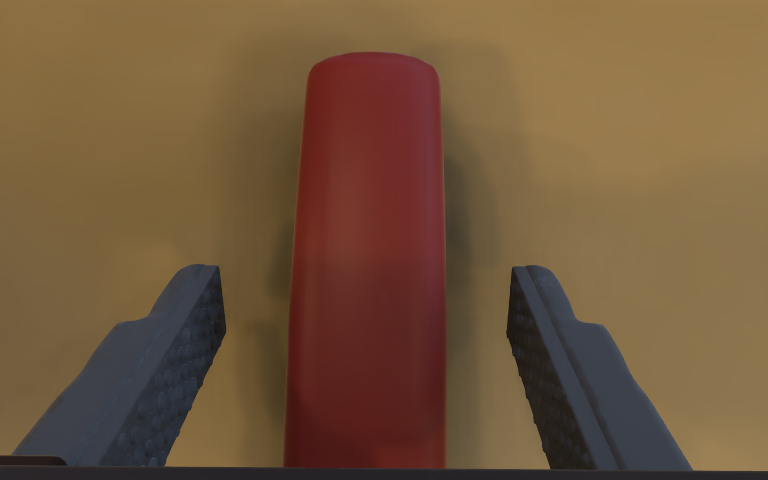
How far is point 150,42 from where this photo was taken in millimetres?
194

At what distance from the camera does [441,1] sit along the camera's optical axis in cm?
19.4

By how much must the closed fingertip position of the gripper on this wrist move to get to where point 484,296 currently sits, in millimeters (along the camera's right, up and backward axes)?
(35, -2, -27)

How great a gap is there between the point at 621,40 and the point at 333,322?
12.9 cm

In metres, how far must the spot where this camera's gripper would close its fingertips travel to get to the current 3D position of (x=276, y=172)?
0.05

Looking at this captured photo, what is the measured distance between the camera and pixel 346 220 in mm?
140

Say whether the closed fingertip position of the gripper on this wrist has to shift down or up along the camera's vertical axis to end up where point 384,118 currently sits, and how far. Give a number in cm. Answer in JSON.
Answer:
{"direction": "up", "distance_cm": 4.4}

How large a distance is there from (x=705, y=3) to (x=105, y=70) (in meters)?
0.19

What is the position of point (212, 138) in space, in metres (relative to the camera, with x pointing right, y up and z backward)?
(-0.053, 0.031, -0.193)

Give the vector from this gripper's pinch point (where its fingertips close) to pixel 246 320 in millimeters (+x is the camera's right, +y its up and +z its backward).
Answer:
(-37, -9, -27)

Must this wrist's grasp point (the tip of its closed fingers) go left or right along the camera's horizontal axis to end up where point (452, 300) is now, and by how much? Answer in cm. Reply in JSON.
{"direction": "right", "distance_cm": 2.6}

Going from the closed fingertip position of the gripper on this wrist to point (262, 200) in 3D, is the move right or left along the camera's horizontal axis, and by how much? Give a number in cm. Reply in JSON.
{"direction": "left", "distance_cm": 3.2}

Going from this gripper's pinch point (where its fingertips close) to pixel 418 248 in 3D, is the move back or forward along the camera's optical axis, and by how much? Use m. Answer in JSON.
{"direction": "back", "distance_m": 0.024}

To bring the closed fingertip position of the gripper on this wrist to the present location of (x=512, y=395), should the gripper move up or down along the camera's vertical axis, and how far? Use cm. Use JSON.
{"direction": "down", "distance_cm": 3.1}

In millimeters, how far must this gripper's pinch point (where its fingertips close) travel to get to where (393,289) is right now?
28

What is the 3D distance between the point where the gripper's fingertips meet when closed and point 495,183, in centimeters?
5.8

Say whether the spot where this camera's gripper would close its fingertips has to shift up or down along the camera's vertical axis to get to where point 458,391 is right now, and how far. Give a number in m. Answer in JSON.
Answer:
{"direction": "down", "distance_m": 0.030}

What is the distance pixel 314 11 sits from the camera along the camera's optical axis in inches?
7.64

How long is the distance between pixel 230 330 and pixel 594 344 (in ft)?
0.36

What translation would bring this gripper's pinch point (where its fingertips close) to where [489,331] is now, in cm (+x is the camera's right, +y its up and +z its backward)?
(3.7, -1.2, -2.6)
